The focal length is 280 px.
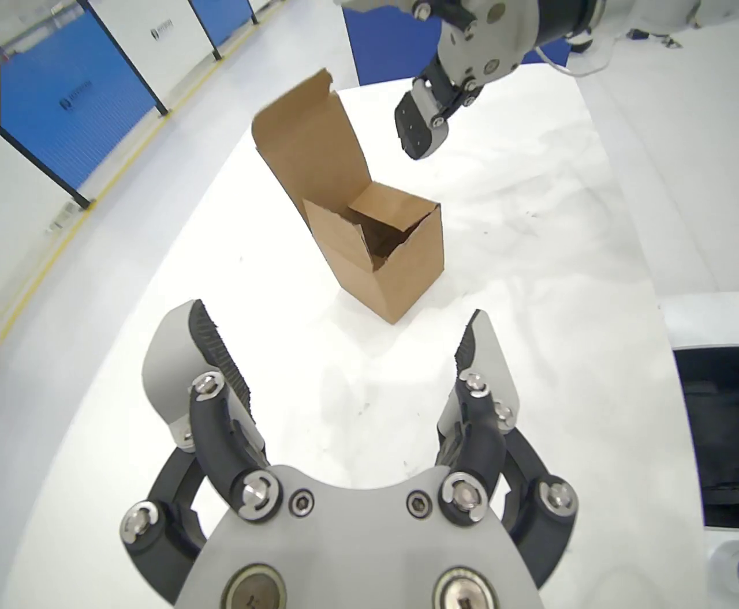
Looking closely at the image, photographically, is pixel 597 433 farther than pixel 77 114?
No

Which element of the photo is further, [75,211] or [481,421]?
[75,211]

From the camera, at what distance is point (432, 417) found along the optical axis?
0.22 meters

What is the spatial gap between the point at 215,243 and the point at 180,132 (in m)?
2.78

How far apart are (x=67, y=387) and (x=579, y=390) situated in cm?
185.9

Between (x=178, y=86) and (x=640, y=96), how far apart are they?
4260 millimetres

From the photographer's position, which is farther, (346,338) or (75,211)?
(75,211)

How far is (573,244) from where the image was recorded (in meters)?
0.27

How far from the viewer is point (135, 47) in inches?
91.97

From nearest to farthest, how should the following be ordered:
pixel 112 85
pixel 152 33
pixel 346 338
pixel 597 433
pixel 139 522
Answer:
pixel 139 522 → pixel 597 433 → pixel 346 338 → pixel 112 85 → pixel 152 33

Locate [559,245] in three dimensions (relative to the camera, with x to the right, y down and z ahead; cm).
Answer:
(20.1, -6.7, 27.0)

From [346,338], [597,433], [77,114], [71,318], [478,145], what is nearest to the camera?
[597,433]

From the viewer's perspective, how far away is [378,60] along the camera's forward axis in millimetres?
781

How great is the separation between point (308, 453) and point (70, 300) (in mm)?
2112

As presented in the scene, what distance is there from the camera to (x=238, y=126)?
2.09 m

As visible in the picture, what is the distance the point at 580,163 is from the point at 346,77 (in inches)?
95.46

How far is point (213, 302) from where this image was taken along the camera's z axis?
34.6 centimetres

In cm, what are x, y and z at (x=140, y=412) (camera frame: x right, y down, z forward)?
(-24.2, 11.1, 29.3)

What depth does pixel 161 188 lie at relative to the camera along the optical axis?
74.74 inches

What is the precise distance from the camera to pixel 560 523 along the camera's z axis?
0.216ft

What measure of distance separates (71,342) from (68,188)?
1.47 m

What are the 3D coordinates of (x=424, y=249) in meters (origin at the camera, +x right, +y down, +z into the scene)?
(0.056, -0.053, 0.237)

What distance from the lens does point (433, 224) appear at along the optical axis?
227 millimetres
